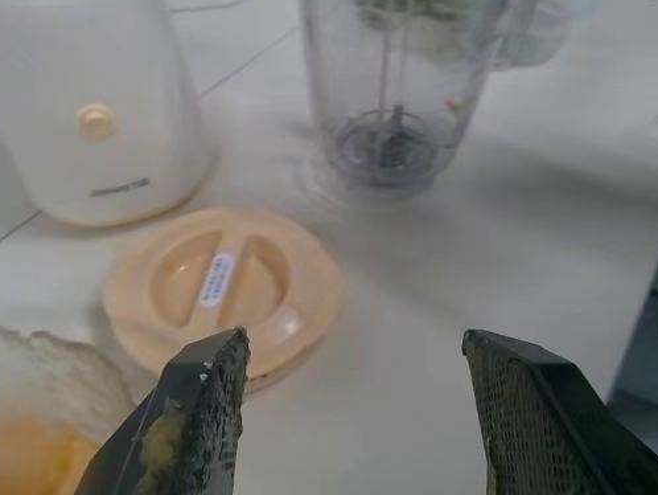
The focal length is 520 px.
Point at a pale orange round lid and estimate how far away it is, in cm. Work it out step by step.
Location: (219, 270)
Edge pixels: (110, 272), (338, 315)
Size in pixels = √((338 - 110)² + (315 - 272)²) = 232 px
Real size ≈ 13.4 cm
Distance from the camera = focal length · real size / size in pixels = 520 · 13.4 / 232 = 30.0 cm
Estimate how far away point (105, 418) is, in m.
0.240
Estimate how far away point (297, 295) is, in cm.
28.8
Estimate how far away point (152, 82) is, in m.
0.304
